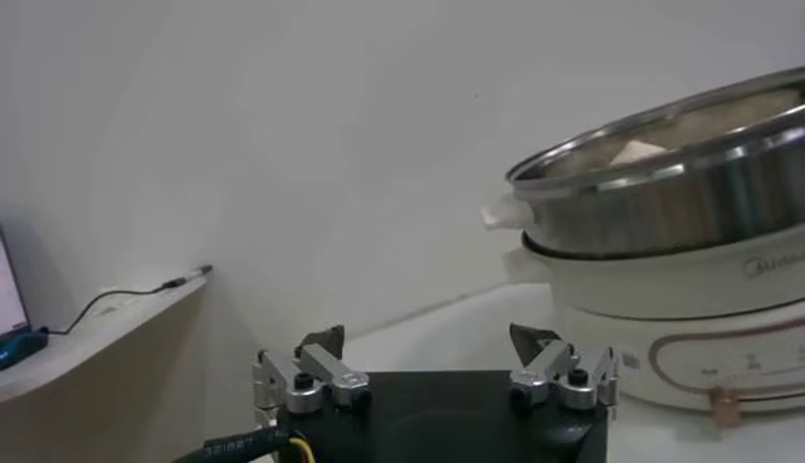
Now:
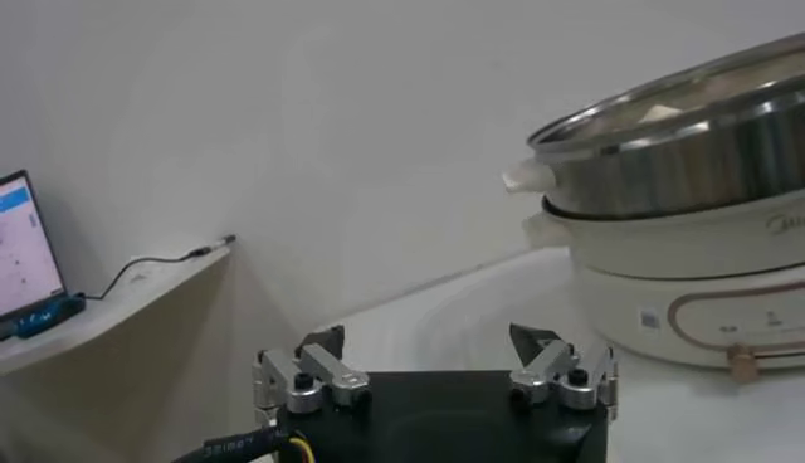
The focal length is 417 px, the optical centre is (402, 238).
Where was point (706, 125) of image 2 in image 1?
[681, 167]
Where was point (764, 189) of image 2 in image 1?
[739, 232]
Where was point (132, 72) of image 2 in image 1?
[109, 100]
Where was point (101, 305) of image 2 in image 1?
[65, 340]
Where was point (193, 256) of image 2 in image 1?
[166, 287]
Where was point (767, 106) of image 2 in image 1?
[739, 150]
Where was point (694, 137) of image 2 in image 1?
[670, 180]
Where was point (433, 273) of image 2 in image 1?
[415, 304]
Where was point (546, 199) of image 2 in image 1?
[525, 234]
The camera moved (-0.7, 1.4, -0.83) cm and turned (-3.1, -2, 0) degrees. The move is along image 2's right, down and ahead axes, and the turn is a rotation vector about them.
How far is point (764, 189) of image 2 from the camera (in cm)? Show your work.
Same point in image 1: (739, 232)
Lens distortion: small
With the camera's turn undone = (739, 232) rotated by (3.1, 2, 0) degrees = (765, 209)
Disparity in y = 209 - 189 = 20 px
Pixels from centre = 209 - 238 = -29 px
Depth = (focal length × move down - pixels from centre × move ahead) / disparity = (417 × 1.4 - (-29) × (-0.83)) / 20 = (583.8 - 24.07) / 20 = 559.73 / 20 = 28.0 cm
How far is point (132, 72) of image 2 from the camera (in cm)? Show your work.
Same point in image 1: (109, 100)
Lens distortion: small
With the camera's turn undone = (109, 100) rotated by (3.1, 2, 0) degrees = (125, 78)
Disparity in x = 125 - 132 = -7 px, too small to triangulate
Estimated depth ≈ 69.5 cm
